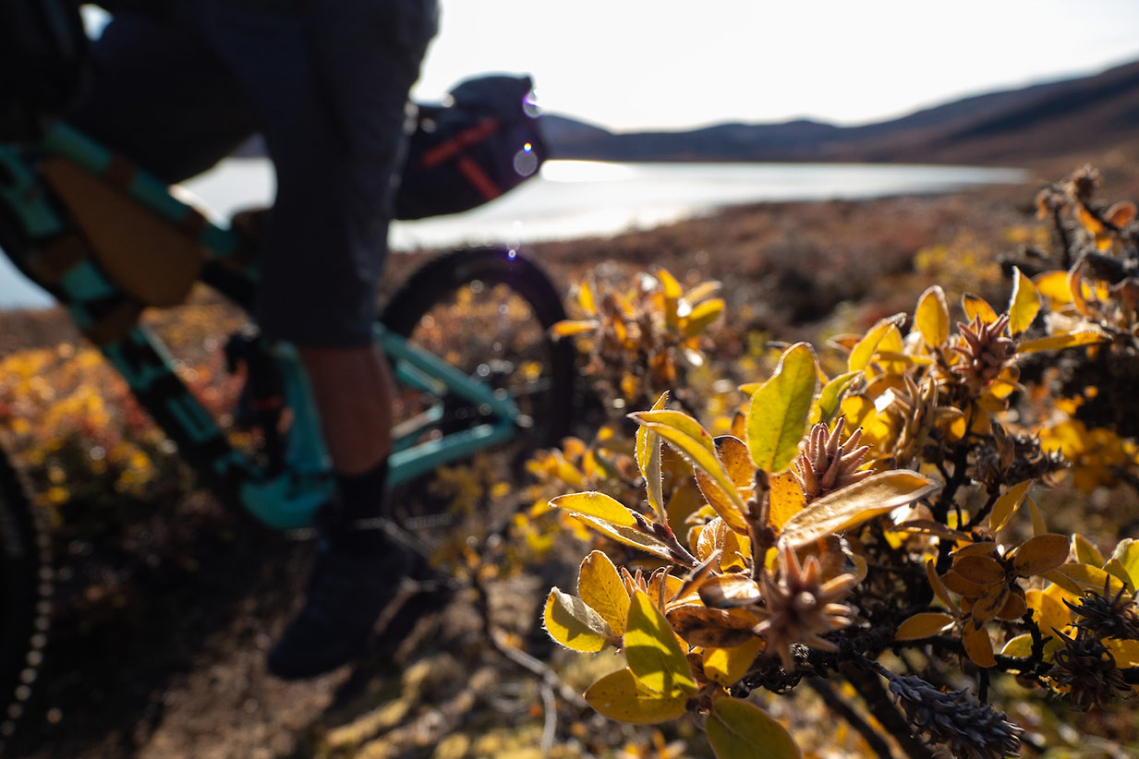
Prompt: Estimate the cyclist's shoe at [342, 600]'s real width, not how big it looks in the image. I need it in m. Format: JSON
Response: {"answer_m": 0.089}

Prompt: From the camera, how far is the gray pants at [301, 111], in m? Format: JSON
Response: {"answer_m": 0.885}

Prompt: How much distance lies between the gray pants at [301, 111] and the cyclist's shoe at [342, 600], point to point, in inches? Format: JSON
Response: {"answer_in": 21.2}

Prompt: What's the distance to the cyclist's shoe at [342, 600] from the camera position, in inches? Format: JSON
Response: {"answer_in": 40.2}

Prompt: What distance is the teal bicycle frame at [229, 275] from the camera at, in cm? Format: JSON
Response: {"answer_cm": 112.8}

